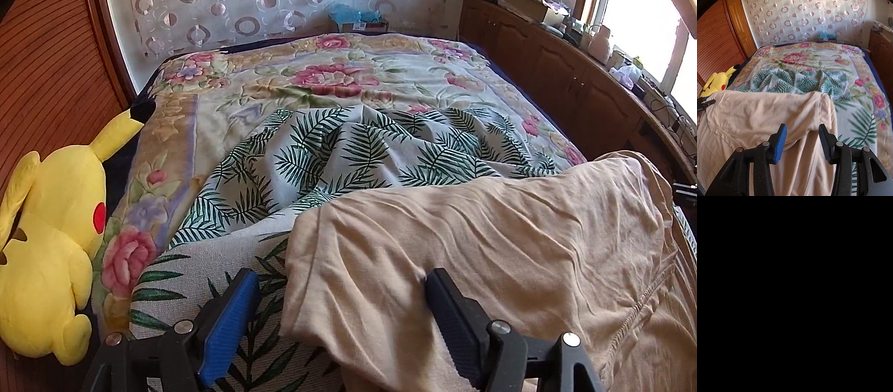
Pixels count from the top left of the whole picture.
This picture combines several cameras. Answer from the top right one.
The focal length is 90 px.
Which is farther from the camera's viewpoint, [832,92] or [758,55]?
[758,55]

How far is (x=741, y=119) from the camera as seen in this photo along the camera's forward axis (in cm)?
22.6

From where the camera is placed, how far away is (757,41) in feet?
5.771

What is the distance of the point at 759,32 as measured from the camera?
1566 mm

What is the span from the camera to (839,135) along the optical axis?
0.516 feet

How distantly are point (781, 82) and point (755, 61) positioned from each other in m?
0.710

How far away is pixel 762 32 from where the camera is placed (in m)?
1.562

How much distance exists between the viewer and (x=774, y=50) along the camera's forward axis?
1118mm

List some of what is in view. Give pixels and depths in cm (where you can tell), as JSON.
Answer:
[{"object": "floral blanket", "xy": [797, 58], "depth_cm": 86.5}, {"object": "leaf-print cloth", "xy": [795, 84], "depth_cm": 56.8}, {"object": "wooden wardrobe", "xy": [713, 45]}, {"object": "beige garment", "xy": [758, 111], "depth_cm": 22.0}, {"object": "yellow plush toy", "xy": [717, 84]}]

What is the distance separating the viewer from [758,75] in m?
0.635

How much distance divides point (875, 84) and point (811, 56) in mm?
636

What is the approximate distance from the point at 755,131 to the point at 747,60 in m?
1.219

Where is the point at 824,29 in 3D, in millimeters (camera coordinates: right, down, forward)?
(496, -1273, 1293)

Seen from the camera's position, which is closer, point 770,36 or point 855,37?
point 855,37

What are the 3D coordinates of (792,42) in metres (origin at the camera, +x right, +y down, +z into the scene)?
(-0.073, -1.150, 1.681)

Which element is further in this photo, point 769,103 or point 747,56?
point 747,56

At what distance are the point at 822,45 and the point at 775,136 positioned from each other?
114.1 centimetres

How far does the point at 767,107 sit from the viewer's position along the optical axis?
0.727 feet
